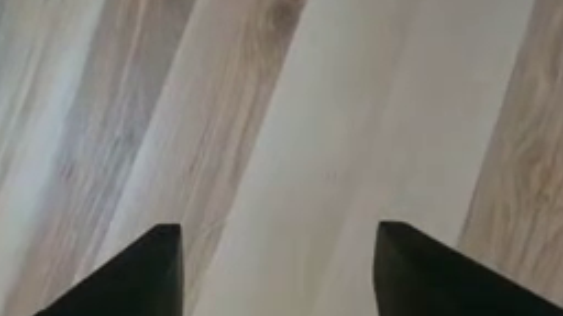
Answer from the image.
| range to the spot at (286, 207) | 11.3 inches |
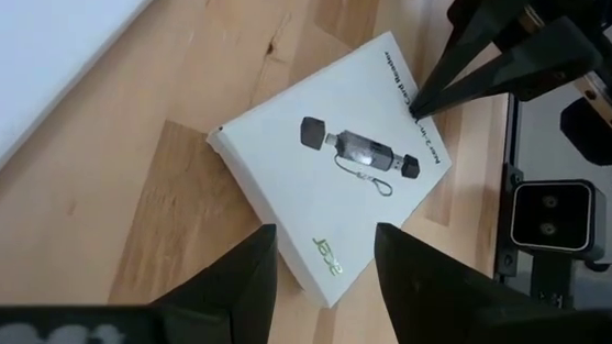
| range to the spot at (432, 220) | 8.5 inches |
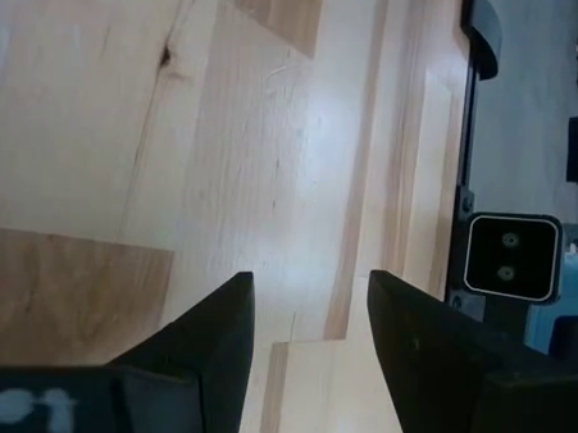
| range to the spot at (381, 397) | 7.7 inches |
